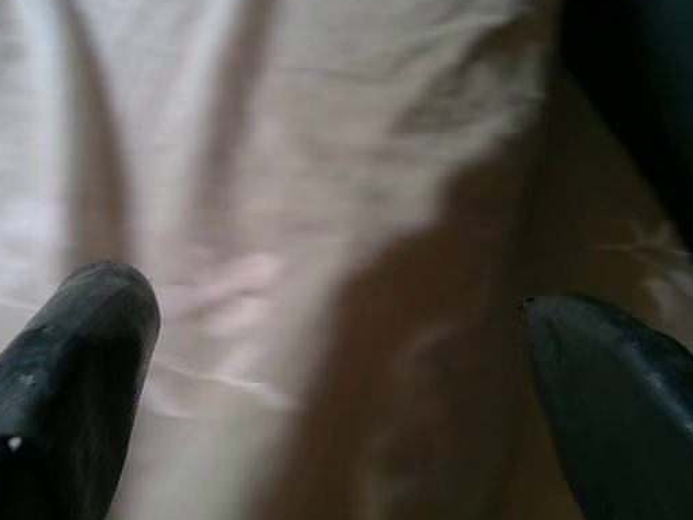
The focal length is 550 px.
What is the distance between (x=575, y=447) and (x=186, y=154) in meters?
0.18

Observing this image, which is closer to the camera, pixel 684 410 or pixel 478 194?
pixel 684 410

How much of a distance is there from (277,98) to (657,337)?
0.19 metres

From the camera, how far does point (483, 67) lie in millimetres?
251

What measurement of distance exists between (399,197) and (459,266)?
36 millimetres

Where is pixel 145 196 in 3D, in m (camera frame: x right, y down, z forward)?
(-0.079, -0.025, 0.208)

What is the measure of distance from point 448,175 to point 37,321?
172 millimetres

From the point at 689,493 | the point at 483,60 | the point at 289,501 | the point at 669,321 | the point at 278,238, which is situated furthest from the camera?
the point at 669,321

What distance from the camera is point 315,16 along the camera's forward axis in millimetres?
261

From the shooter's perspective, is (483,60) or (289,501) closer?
(289,501)

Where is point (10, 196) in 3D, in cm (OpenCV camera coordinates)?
(-13.4, -2.5, 21.0)

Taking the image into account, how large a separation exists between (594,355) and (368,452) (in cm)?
11.1

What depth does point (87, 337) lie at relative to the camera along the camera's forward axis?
70mm

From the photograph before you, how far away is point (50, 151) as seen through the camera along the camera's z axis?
0.22m

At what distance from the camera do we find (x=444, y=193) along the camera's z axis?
0.21 metres

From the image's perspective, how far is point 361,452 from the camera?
175 mm

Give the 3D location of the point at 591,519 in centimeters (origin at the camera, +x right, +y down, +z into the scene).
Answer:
(3.6, 3.9, 8.0)

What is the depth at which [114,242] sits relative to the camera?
0.644 feet

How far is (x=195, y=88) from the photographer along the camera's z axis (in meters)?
0.24

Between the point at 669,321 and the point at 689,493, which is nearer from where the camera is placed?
the point at 689,493

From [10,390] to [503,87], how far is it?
0.24 m

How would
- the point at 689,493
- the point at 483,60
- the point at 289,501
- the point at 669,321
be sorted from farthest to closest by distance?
the point at 669,321 > the point at 483,60 > the point at 289,501 > the point at 689,493

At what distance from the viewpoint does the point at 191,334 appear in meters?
0.18
